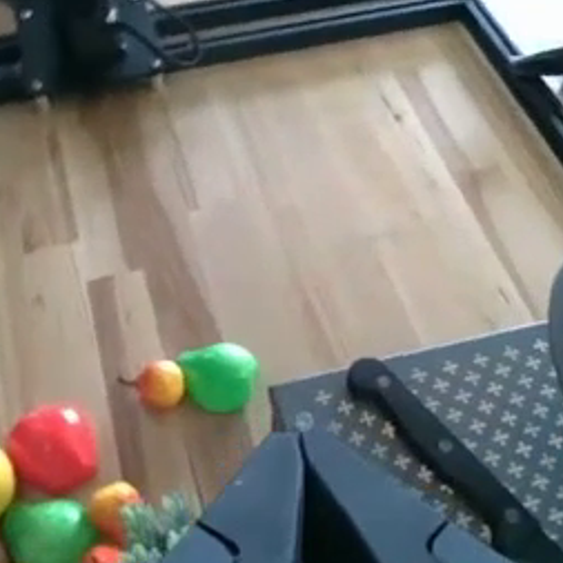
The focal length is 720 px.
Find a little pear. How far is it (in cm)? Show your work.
Position in the image: (221, 366)
Opposite edges: (185, 388), (257, 370)
Apparent span = sqrt((257 - 185)^2 + (388 - 370)^2) = 74 px
True span: about 4.9 cm
Distance = focal length * true span / apparent span = 720 * 4.9 / 74 = 47.7 cm
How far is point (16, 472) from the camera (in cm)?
45.3
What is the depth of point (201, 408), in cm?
48.8
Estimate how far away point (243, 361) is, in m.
0.485
